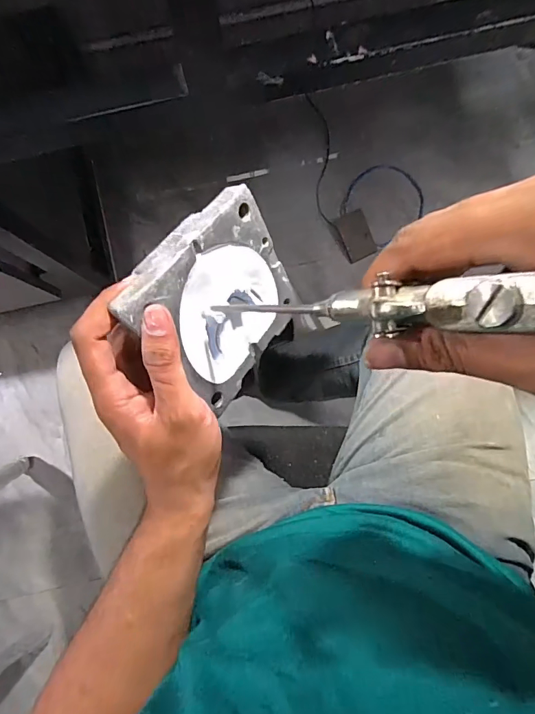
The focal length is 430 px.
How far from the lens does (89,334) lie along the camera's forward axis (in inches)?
9.57

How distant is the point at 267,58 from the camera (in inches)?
38.08

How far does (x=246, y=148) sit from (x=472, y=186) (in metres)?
0.561

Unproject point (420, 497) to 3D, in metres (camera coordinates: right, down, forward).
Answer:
(0.149, 0.137, 0.414)

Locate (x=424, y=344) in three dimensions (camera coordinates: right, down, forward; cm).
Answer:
(5.8, -0.5, 15.8)

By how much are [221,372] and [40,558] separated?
3.006ft

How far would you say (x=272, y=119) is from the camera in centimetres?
97.5

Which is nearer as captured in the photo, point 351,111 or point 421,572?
point 421,572

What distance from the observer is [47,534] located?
967 mm

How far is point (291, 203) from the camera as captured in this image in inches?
41.09

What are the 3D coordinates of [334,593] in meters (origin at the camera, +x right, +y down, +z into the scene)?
(0.042, 0.149, 0.269)

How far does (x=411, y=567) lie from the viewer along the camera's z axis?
286 millimetres

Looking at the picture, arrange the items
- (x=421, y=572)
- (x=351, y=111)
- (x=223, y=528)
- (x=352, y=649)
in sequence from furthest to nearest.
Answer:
(x=351, y=111) → (x=223, y=528) → (x=421, y=572) → (x=352, y=649)

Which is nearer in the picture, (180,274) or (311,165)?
(180,274)

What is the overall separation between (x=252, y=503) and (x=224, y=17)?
3.218 ft

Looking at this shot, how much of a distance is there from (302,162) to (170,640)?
98.9 cm

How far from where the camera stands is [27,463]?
93.8 cm

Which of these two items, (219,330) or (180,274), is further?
(219,330)

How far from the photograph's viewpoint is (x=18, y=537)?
953mm

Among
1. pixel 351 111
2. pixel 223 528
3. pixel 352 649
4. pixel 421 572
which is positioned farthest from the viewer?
pixel 351 111

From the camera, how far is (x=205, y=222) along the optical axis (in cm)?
27.3

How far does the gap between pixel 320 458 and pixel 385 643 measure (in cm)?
33.2

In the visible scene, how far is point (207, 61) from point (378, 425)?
87.7 cm
